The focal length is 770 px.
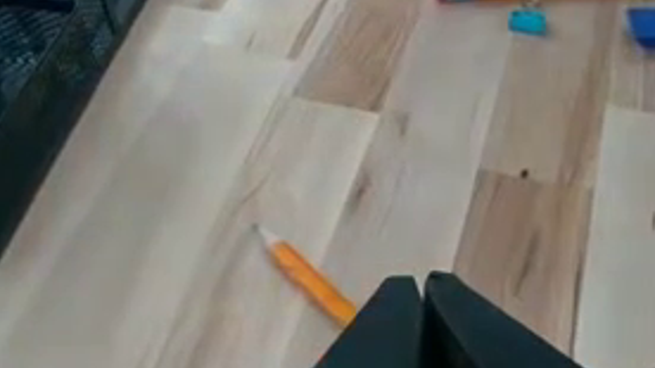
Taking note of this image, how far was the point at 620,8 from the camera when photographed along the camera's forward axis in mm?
344

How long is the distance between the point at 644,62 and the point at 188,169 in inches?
7.62

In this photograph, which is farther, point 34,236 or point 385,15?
point 385,15

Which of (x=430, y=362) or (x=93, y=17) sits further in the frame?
(x=93, y=17)

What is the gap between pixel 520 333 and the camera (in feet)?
0.277

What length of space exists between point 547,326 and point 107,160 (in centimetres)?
17.2

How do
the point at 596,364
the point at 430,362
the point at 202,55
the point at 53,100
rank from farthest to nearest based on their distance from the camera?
the point at 202,55, the point at 53,100, the point at 596,364, the point at 430,362

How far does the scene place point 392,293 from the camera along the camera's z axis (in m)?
0.100

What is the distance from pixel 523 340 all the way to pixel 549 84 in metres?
0.248

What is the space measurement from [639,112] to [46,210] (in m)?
0.229

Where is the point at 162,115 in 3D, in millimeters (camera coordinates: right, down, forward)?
(-66, -28, 311)

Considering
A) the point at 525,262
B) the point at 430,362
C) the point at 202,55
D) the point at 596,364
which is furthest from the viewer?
the point at 202,55

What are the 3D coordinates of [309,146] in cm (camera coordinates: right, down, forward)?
(-0.7, -1.5, 29.6)

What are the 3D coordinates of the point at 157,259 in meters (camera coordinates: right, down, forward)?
(-0.058, 0.026, 0.265)

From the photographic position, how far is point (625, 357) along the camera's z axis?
232 mm

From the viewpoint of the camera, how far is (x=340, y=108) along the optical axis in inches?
12.19

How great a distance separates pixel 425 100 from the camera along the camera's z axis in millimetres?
309

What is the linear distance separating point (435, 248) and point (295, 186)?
0.187 feet

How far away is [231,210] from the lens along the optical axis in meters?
0.278

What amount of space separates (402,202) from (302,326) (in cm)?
6.0

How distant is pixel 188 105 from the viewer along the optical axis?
0.315 metres

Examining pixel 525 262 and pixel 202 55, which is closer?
pixel 525 262

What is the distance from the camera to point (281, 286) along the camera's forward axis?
0.838 feet
